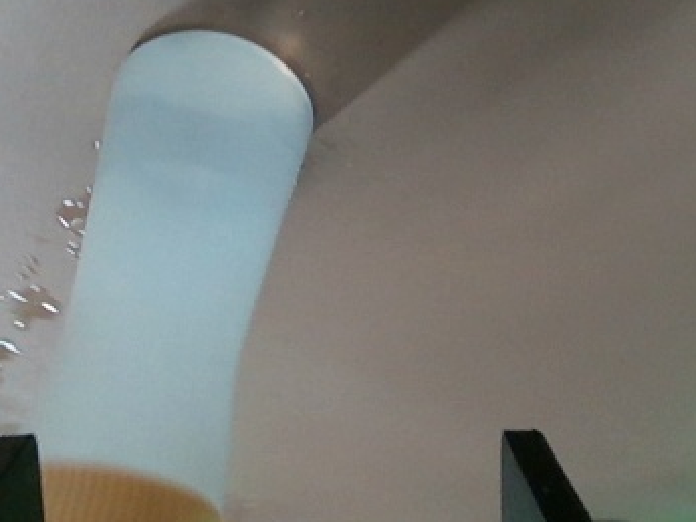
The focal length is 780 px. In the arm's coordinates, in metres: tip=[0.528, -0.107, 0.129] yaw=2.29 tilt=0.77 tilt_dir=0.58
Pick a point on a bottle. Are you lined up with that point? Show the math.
Bottle: pixel (168, 275)
Going straight down, the gripper lands at: (340, 27)
Gap right in the picture ≈ -0.038 m
Gap up in the picture ≈ -0.020 m
Picture right, in the arm's axes = (cos(yaw), sin(yaw)) = (cos(2.29), sin(2.29)) = (-0.659, 0.752)
Picture up, in the arm's axes = (-sin(yaw), cos(yaw)) = (-0.752, -0.659)
Move = gap right × picture right + gap up × picture up = -0.038 × (-0.659, 0.752) + (-0.020) × (-0.752, -0.659) = (0.040, -0.015) m
New position = tip + move = (0.528, -0.107) + (0.040, -0.015) = (0.568, -0.122) m
Length of the move = √(0.040² + (-0.015)²) = 0.043 m
Lined up (within 0.02 m)? 0.043 ≥ 0.02, so no
